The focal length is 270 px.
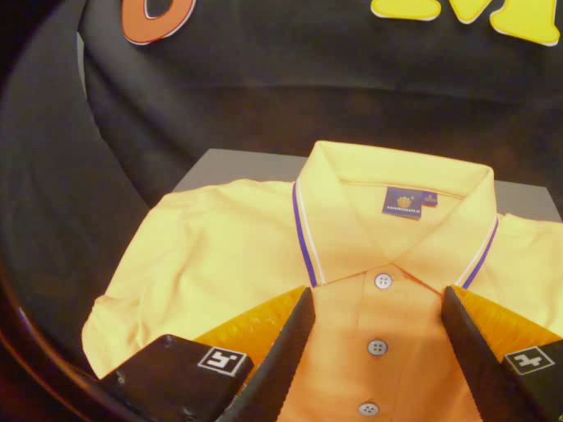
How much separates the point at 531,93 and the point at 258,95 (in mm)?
596

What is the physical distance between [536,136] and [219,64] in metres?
0.758

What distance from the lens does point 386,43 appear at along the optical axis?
35.8cm

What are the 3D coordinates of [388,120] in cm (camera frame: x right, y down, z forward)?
(21.0, -21.7, 48.6)

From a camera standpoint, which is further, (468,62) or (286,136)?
(286,136)

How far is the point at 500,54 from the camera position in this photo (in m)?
0.276

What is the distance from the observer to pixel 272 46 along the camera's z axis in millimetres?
434

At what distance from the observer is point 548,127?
33.4cm

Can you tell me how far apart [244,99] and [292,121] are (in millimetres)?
131

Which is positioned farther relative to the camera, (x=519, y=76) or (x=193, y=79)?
(x=193, y=79)

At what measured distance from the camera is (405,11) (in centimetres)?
29.0

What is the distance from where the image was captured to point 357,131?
1.746 feet

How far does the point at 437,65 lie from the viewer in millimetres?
354

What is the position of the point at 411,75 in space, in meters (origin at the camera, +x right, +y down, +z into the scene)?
(0.223, -0.296, 0.391)

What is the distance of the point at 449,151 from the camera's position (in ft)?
1.615

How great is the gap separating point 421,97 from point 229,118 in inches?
17.52

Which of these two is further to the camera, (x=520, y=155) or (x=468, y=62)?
(x=520, y=155)
